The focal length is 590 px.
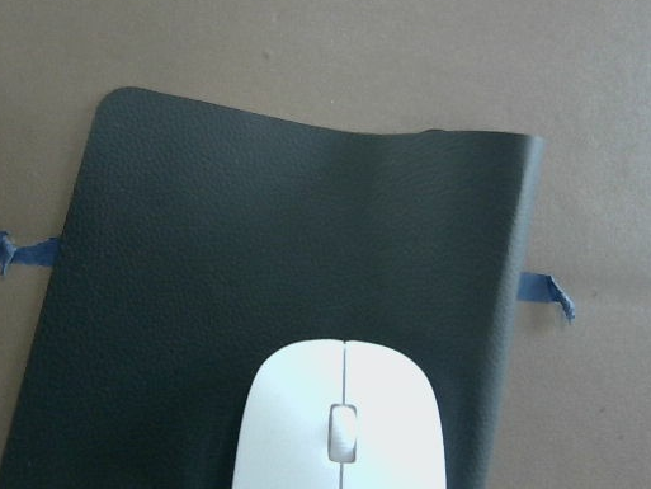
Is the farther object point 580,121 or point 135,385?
point 580,121

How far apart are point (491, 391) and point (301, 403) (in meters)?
0.07

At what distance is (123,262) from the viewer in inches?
7.32

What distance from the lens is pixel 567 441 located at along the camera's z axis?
0.20 m

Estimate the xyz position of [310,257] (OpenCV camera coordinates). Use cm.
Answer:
(-0.5, 0.4, 19.6)

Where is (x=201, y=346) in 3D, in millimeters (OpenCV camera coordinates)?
(-39, 32, 186)

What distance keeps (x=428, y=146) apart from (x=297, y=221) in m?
0.05

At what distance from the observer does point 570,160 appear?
0.22 m

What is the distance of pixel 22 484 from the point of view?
170 mm

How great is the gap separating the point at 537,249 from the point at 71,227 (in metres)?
0.16

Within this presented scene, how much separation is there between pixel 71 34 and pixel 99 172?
50 mm

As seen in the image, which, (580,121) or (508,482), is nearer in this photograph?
(508,482)

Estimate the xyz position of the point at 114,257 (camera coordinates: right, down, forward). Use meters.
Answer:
(-0.067, 0.004, 0.186)

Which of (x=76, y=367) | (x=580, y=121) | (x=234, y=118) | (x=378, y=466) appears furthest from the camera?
(x=580, y=121)

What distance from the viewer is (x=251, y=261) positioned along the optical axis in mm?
193

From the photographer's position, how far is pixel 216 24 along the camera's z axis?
0.676ft

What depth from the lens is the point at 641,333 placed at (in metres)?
0.21

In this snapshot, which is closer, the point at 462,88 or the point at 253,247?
the point at 253,247

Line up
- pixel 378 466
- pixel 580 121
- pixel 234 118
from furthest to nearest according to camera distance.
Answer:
pixel 580 121
pixel 234 118
pixel 378 466

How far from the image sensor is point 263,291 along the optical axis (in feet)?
0.63

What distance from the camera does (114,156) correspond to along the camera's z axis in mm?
191

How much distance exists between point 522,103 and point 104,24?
0.15m

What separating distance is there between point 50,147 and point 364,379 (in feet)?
0.41
